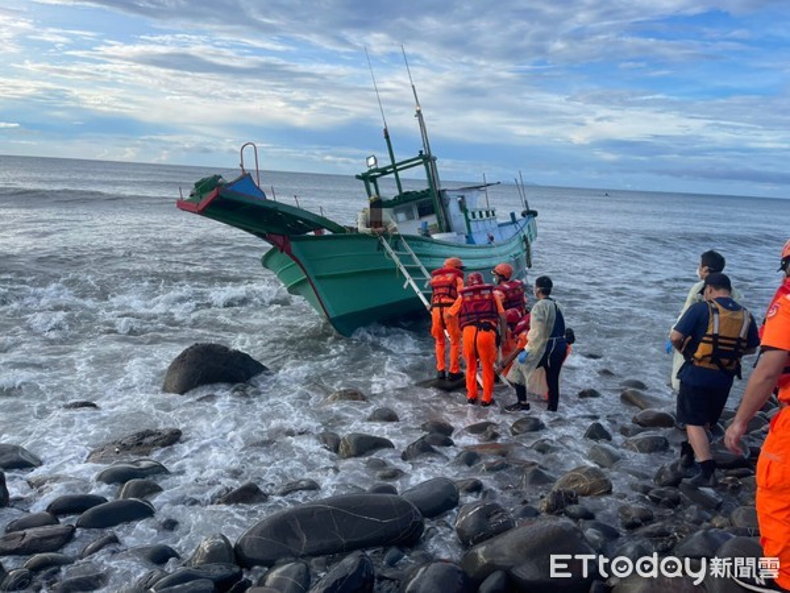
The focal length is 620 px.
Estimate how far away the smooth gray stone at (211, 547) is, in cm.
507.8
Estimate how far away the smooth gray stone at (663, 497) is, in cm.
605.5
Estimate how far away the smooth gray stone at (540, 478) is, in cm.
656.6
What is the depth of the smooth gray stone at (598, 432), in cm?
789.5
